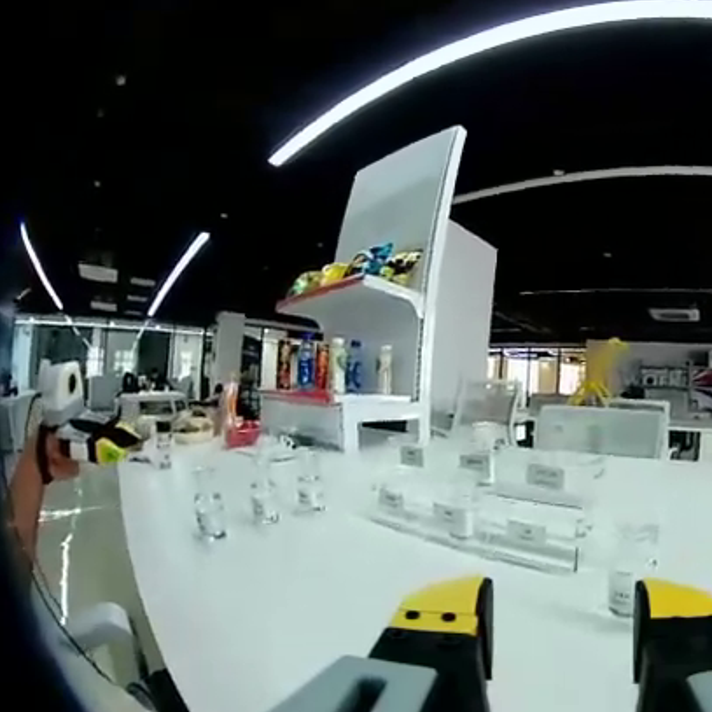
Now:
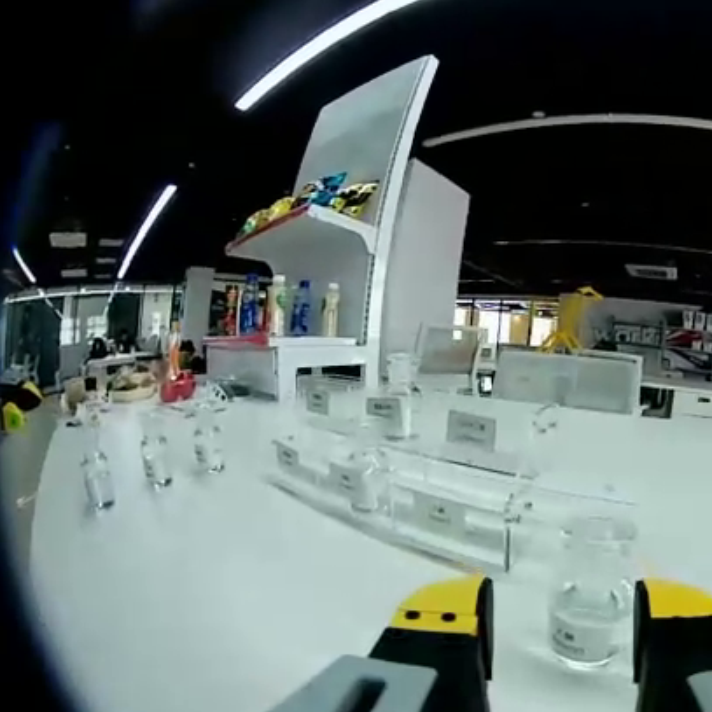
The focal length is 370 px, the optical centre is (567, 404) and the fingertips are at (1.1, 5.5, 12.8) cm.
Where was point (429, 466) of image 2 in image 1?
[515, 504]
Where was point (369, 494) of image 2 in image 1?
[467, 525]
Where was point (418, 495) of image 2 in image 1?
[510, 524]
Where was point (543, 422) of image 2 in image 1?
[596, 469]
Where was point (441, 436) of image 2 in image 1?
[522, 481]
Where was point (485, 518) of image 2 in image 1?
[560, 538]
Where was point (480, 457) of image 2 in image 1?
[554, 496]
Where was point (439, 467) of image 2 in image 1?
[523, 505]
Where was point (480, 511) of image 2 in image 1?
[557, 533]
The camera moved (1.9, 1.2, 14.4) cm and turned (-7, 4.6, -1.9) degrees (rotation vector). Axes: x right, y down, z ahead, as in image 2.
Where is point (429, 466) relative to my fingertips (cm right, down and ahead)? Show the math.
In image 1: (515, 504)
Lens distortion: too large to triangulate
Depth: about 30.9 cm
Right of the camera: about -12.3 cm
Down from the camera: about 5.5 cm
From the fingertips = (right, down, depth) - fingertips = (-12.3, 5.5, 30.9) - (1.1, 5.5, 12.8) = (-13.4, 0.0, 18.1) cm
Between the fingers? no
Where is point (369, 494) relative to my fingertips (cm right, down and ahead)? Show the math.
In image 1: (467, 525)
Lens distortion: too large to triangulate
Depth: about 30.5 cm
Right of the camera: about -18.6 cm
Down from the camera: about 8.5 cm
From the fingertips = (right, down, depth) - fingertips = (-18.6, 8.5, 30.5) - (1.1, 5.5, 12.8) = (-19.7, 3.0, 17.7) cm
Between the fingers? no
